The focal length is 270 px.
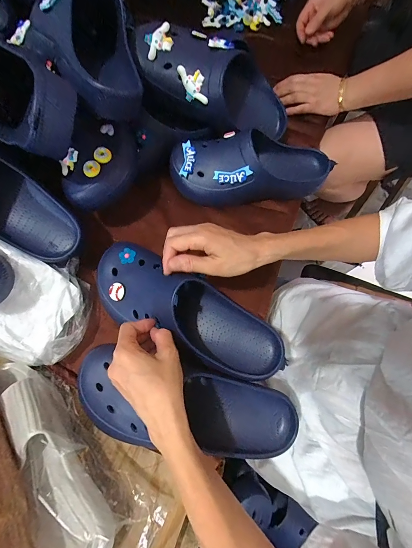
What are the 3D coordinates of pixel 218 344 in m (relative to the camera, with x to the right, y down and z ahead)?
(0.019, 0.104, 0.400)

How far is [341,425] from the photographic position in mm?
379

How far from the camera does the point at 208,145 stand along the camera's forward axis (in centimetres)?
46.6

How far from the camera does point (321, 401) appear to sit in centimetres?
40.6

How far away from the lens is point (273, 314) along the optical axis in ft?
1.826

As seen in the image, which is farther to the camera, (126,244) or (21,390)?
(126,244)

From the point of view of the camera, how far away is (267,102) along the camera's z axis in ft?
1.642

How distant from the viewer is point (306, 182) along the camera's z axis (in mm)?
462

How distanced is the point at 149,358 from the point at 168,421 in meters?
0.064

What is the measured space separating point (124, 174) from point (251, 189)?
0.716 ft

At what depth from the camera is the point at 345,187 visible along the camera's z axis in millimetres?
654

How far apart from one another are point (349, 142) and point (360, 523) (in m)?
0.670

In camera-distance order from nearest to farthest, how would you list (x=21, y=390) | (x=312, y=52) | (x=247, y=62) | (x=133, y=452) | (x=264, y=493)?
(x=21, y=390) < (x=133, y=452) < (x=247, y=62) < (x=264, y=493) < (x=312, y=52)

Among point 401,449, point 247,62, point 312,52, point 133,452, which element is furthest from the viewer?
point 312,52

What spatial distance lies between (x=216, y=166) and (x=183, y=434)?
38.8cm

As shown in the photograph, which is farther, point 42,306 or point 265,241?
point 42,306

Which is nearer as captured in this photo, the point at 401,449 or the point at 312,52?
the point at 401,449

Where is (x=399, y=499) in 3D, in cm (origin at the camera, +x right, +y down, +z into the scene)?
(16.8, 19.7, 23.6)

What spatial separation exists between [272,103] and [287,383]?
508mm

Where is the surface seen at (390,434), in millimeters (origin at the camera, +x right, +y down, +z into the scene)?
(184, 161, 271)

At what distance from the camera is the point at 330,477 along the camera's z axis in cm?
38.7

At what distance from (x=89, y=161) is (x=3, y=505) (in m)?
0.416

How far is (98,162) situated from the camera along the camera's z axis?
0.392 metres
